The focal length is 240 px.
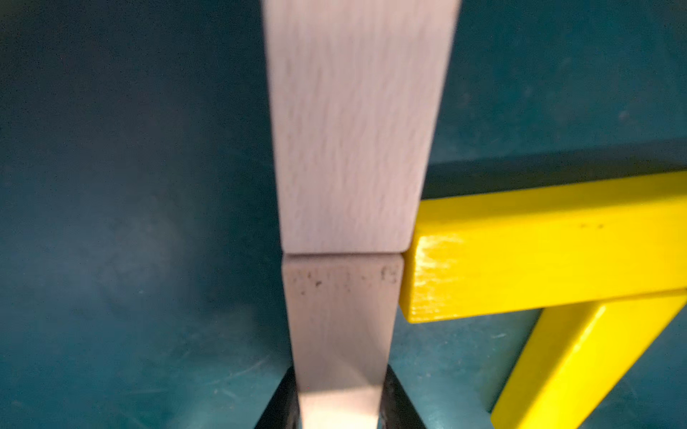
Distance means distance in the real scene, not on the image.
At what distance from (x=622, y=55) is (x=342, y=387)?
0.105 metres

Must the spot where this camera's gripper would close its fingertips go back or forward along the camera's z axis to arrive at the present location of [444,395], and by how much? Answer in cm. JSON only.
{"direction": "forward", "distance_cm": 1.8}

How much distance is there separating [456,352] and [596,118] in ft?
0.279

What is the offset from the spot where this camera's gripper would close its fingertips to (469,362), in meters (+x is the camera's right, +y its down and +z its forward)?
(0.055, 0.007, 0.007)

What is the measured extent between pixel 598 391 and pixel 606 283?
0.065 meters

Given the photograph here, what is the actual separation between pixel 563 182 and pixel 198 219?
0.095 m

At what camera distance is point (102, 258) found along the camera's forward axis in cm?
6.4

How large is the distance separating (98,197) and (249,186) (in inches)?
1.39

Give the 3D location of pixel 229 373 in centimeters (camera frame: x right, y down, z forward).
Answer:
(-4.3, 5.6, 9.2)

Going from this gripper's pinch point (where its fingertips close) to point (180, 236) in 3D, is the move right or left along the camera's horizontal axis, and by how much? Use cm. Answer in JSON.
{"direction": "left", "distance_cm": 4.2}

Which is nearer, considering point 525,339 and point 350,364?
point 350,364

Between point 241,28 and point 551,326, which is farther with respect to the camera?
point 551,326

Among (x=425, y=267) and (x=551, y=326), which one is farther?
(x=551, y=326)

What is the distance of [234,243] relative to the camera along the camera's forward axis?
6.5cm

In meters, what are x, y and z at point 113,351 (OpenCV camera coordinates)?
(-0.077, 0.042, 0.081)

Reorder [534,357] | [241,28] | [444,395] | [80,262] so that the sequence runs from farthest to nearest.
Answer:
[444,395], [534,357], [80,262], [241,28]

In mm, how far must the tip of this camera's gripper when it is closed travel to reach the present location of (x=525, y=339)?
74

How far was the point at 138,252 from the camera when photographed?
0.211 feet

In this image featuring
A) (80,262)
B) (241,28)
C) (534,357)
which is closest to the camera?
(241,28)

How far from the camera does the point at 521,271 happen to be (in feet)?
0.199

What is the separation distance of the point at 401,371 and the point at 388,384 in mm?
27

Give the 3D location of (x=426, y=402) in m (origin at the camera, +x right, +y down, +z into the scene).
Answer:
(0.041, 0.083, 0.115)

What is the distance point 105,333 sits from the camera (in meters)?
0.077

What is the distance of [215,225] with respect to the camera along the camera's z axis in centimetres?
6.2

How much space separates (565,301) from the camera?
0.066 metres

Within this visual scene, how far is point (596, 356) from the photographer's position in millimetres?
83

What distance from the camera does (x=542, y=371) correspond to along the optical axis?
9.0 cm
